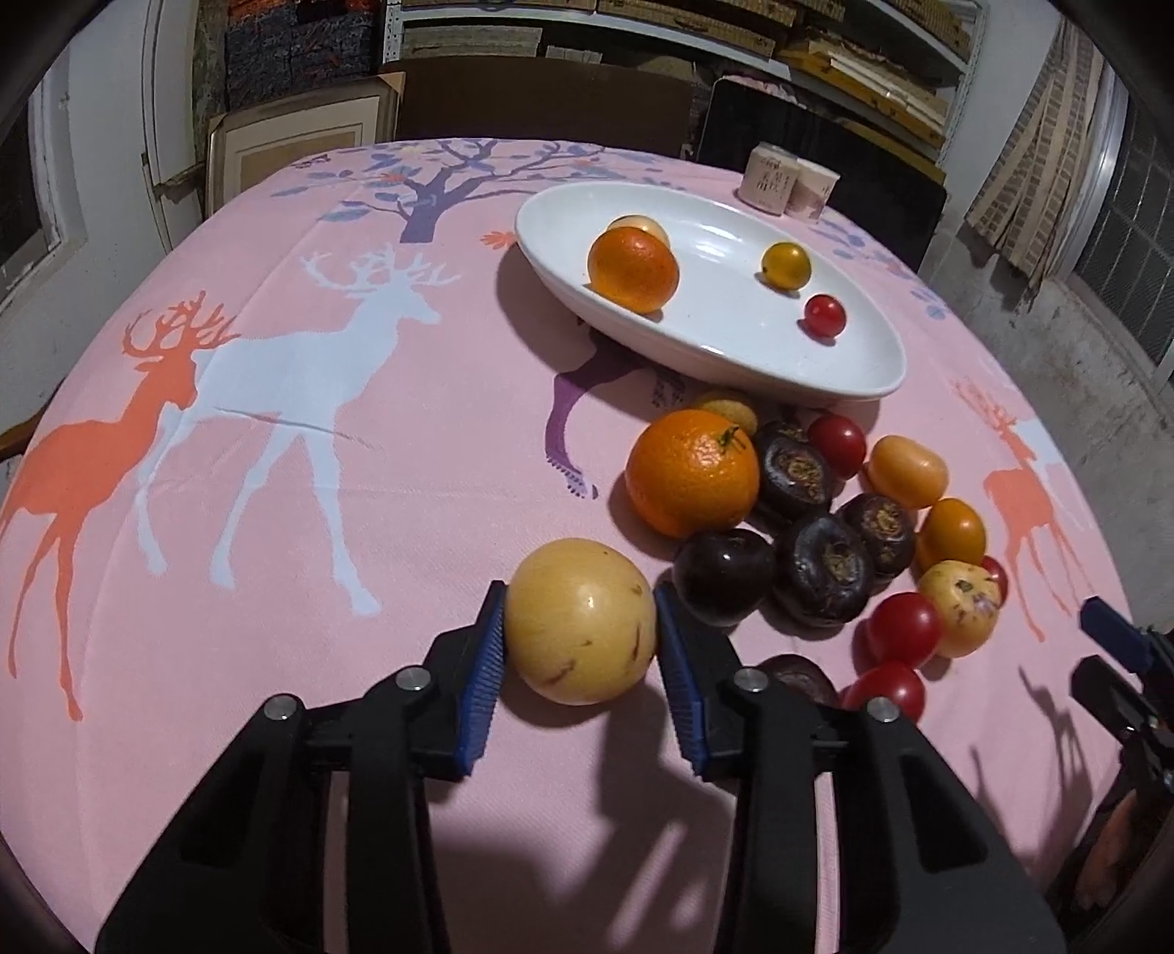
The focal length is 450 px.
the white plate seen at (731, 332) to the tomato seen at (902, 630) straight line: 18.1 cm
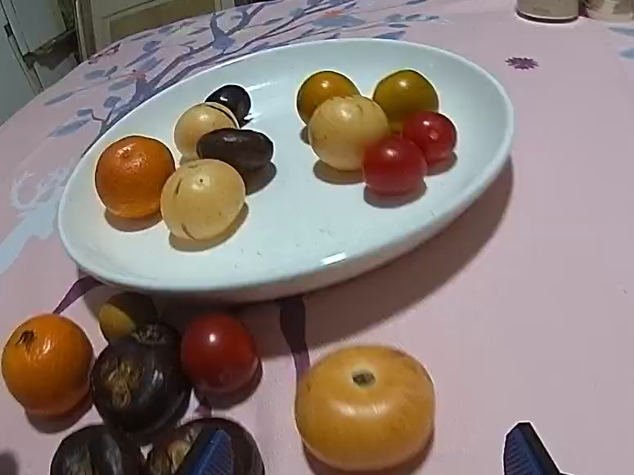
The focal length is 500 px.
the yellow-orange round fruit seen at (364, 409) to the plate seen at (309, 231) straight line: 11.4 cm
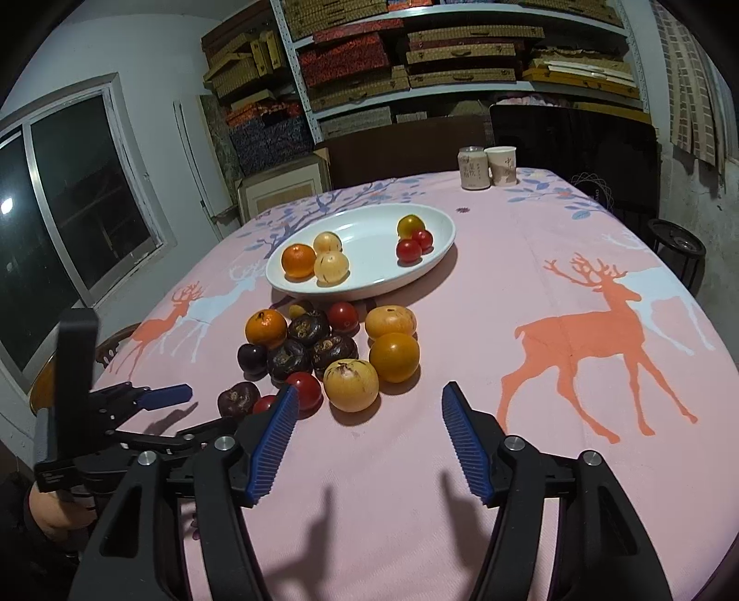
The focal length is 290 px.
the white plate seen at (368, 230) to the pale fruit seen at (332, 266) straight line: 15.2 cm
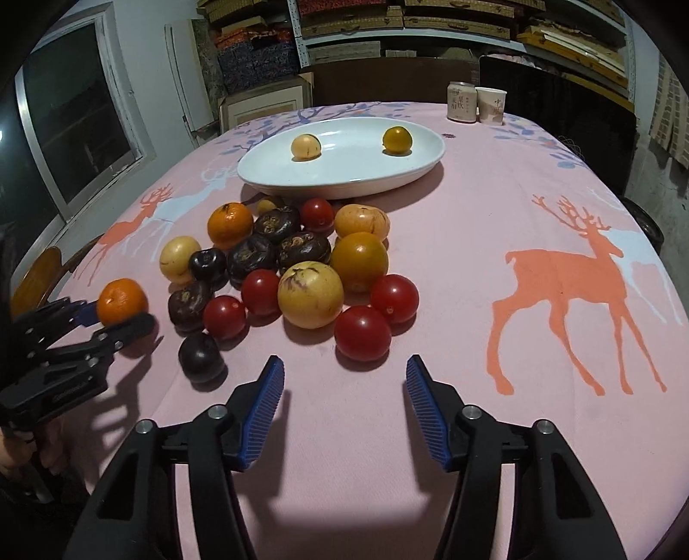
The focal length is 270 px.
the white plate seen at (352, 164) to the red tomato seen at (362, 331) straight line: 24.5 cm
